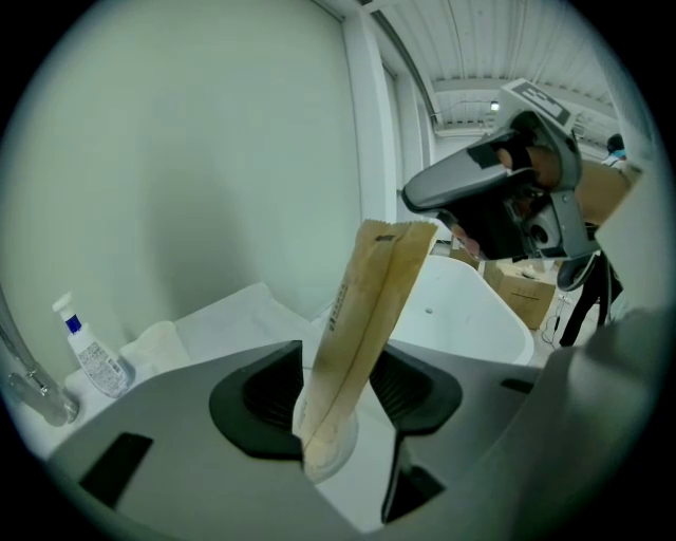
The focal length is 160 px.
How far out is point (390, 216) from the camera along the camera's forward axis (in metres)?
0.89

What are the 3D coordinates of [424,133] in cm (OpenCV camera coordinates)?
(122.5, -188.6, 167.1)

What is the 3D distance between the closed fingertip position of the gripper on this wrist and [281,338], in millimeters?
187

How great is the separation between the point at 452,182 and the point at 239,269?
506 mm

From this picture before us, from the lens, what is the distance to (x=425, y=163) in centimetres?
183.9

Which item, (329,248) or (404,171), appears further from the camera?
(404,171)

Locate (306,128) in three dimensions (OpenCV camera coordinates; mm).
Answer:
(-118, -549, 502)

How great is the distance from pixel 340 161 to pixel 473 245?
770 mm

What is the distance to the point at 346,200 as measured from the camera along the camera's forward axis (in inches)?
30.83

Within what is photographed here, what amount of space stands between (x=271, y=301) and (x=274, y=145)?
0.49 m

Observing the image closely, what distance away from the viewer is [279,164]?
462 mm

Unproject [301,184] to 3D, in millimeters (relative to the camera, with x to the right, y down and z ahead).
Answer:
(-132, -313, 550)

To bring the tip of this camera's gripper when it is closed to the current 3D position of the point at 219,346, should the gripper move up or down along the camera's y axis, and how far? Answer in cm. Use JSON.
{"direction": "down", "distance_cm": 8.4}

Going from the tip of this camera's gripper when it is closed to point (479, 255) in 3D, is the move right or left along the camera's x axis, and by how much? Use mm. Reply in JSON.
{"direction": "right", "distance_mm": 123}

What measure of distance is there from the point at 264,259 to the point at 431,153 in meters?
2.72

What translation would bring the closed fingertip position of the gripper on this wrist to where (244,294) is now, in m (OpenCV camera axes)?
(-0.206, 0.004, 0.202)

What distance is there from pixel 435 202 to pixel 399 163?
1.66 metres

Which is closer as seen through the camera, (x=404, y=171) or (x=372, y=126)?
(x=372, y=126)

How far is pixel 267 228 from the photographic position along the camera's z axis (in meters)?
0.48

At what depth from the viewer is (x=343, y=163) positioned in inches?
28.04

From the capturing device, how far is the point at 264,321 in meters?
0.29

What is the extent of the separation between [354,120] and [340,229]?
649 mm

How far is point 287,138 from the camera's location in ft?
1.50

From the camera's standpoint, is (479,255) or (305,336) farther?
(305,336)

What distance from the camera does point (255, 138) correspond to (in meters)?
0.37

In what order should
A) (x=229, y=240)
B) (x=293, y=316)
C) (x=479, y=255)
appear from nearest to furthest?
(x=479, y=255) → (x=293, y=316) → (x=229, y=240)

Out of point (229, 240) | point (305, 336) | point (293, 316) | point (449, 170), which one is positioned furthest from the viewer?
point (229, 240)
